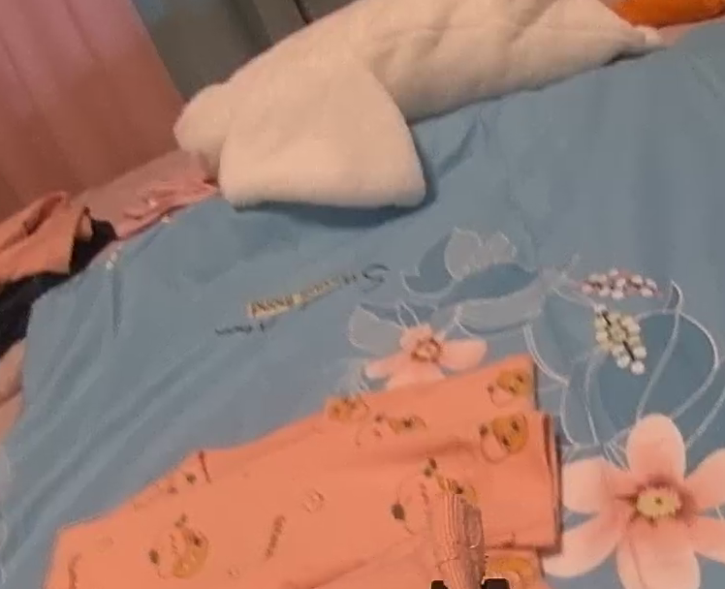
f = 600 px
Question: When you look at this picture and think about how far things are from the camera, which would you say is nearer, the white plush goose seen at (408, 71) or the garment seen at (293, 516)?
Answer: garment

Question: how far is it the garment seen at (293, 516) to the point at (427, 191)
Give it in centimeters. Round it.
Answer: 38

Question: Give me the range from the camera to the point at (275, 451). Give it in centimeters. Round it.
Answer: 38

